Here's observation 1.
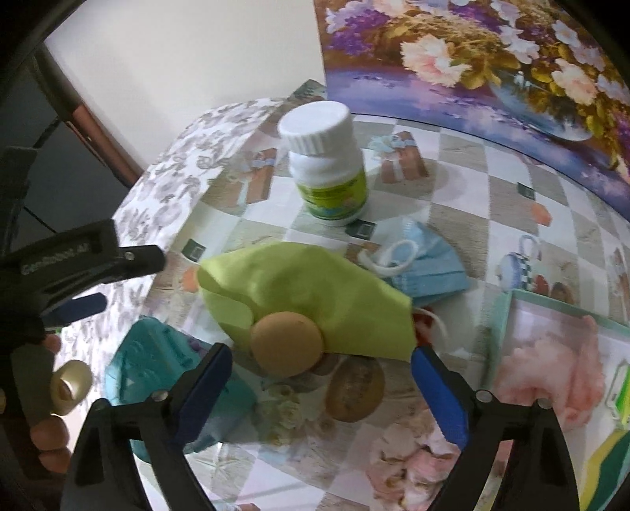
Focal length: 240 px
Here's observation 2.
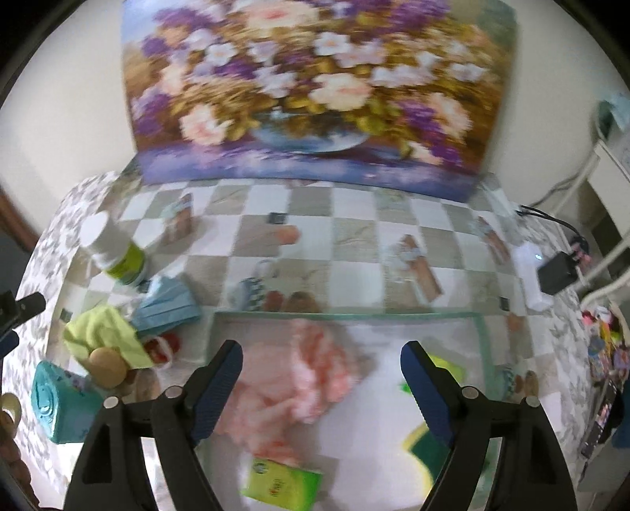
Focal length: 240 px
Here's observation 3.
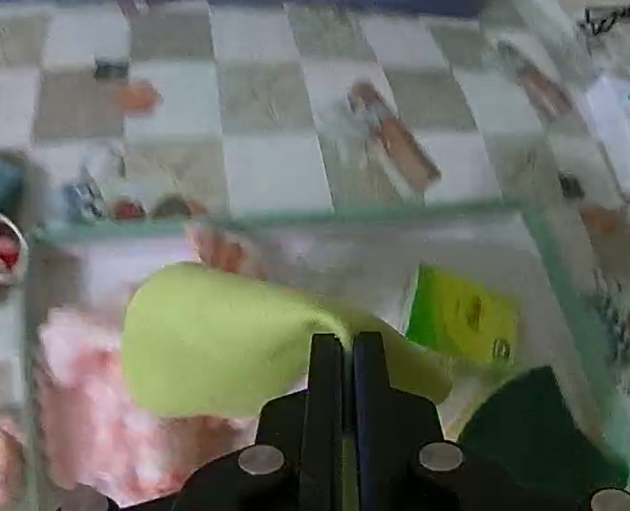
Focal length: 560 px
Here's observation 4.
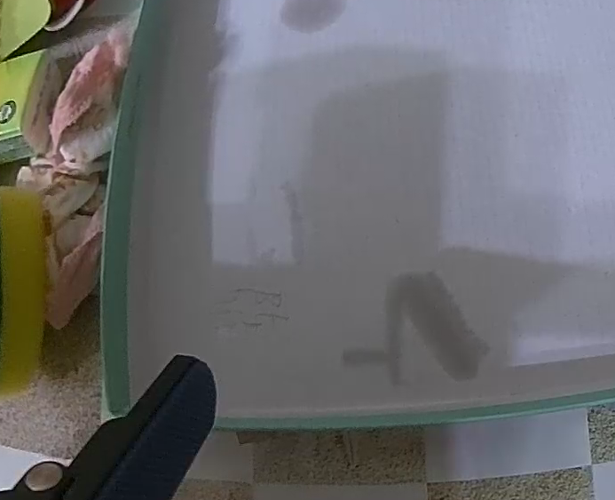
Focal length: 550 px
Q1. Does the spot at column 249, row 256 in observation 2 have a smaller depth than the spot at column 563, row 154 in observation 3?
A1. Yes

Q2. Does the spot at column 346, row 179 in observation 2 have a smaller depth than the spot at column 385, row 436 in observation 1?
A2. No

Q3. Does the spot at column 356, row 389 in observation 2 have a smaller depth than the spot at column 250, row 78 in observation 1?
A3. Yes

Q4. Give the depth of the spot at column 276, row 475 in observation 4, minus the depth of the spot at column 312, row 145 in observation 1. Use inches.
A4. 1.8 inches

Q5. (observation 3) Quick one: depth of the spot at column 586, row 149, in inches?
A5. About 16.2 inches

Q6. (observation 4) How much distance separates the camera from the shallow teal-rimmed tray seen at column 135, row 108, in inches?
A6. About 7.7 inches

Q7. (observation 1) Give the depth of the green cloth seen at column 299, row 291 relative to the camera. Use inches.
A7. About 6.4 inches

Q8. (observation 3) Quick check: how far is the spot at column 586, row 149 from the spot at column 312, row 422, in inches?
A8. About 16.0 inches

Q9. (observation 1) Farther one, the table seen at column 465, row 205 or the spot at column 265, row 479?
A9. The table seen at column 465, row 205

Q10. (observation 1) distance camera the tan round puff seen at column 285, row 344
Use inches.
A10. About 5.9 inches

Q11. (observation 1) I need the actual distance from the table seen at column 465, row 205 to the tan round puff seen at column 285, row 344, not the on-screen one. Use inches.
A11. About 8.0 inches

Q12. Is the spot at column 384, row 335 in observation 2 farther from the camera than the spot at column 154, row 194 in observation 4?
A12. Yes

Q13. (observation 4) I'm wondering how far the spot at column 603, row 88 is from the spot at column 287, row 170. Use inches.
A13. About 5.4 inches

